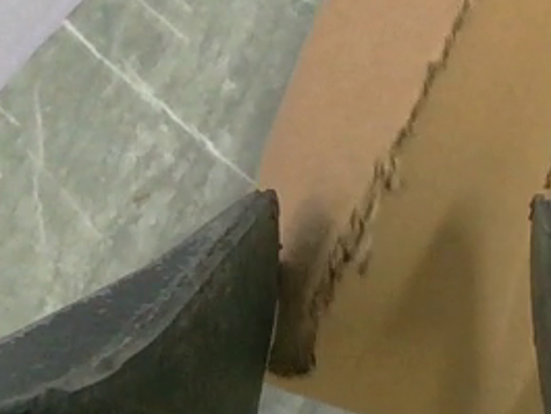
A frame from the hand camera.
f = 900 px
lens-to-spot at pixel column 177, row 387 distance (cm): 9.7
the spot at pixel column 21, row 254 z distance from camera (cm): 52.9
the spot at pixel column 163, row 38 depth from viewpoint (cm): 58.4
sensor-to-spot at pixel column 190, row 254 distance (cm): 11.7
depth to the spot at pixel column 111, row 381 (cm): 8.0
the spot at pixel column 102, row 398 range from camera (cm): 7.7
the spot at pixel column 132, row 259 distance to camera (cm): 51.0
